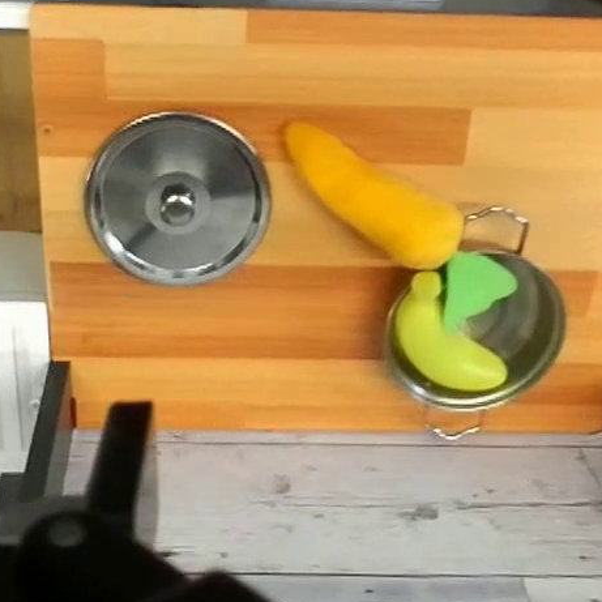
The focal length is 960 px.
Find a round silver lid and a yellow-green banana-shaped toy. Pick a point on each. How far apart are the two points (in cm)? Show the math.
Round silver lid: pixel (205, 163), depth ≈ 48.9 cm
Yellow-green banana-shaped toy: pixel (447, 348), depth ≈ 50.8 cm
Gap across the image ≈ 15.8 cm
Depth gap = 50.8 − 48.9 = 1.9 cm
Distance = √(gap across the image² + depth gap²) = √(15.8² + 1.9²) = 15.9 cm
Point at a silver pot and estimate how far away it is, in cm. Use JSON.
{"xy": [534, 315], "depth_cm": 51.9}
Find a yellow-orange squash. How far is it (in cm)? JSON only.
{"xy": [374, 199], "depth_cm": 46.6}
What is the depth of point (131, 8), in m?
0.457
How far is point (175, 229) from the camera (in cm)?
50.4
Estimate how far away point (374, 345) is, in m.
0.554
